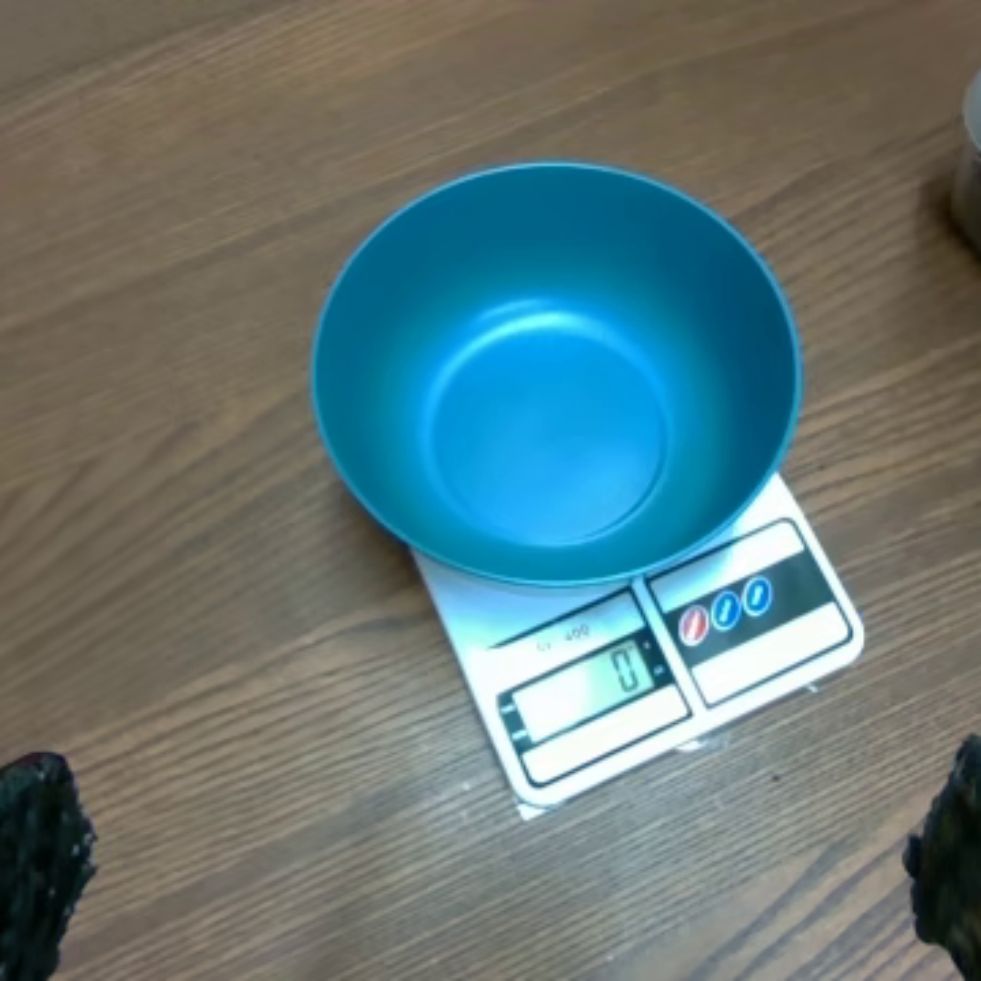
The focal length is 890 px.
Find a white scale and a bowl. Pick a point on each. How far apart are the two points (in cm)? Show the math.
White scale: pixel (614, 668), depth ≈ 34.3 cm
Bowl: pixel (554, 377), depth ≈ 37.1 cm
Offset in the image plane ≈ 11.9 cm
Depth offset = 37.1 - 34.3 = 2.8 cm
Total distance = sqrt(offset in the image plane^2 + depth offset^2) = sqrt(11.9^2 + 2.8^2) = 12.2 cm
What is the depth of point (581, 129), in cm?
47.8
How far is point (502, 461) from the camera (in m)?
0.36
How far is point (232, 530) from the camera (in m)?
0.39
